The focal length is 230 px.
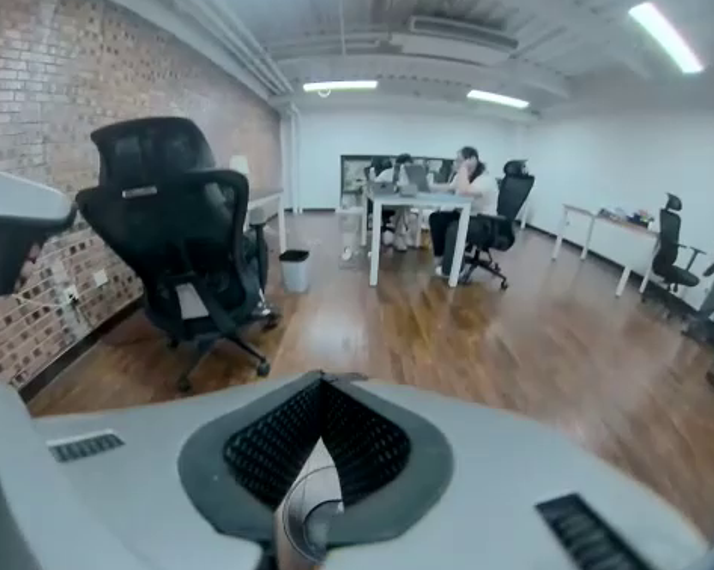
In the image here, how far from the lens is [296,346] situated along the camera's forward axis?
118.8 centimetres

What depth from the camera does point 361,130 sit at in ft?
14.019

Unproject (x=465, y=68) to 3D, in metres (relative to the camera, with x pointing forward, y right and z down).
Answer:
(2.816, 2.040, -3.605)

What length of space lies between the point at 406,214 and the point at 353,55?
2327mm

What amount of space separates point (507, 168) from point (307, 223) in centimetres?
310.1

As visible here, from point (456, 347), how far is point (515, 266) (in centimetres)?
178.0

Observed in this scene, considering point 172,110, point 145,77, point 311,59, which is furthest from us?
point 311,59

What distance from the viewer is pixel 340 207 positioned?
201.01 inches

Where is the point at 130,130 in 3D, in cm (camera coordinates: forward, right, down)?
(25.9, -44.6, -30.6)

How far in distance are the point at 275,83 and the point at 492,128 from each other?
4679 millimetres

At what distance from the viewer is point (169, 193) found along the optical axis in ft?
1.303

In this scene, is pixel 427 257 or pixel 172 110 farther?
pixel 427 257

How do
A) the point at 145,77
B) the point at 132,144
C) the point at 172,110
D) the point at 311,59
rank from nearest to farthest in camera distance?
the point at 132,144 < the point at 145,77 < the point at 172,110 < the point at 311,59

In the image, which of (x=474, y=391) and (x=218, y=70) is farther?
(x=218, y=70)

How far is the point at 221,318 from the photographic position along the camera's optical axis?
739 mm

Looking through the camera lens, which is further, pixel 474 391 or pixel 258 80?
pixel 258 80

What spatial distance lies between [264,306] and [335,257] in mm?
1342

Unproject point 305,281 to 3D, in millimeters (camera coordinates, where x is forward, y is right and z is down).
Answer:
(1724, -392, -26)

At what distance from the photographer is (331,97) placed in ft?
11.618

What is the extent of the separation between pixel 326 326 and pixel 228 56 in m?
3.331

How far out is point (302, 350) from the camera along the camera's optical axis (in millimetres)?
1164

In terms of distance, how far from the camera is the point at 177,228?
0.500m

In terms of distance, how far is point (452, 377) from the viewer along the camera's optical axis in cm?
105.1
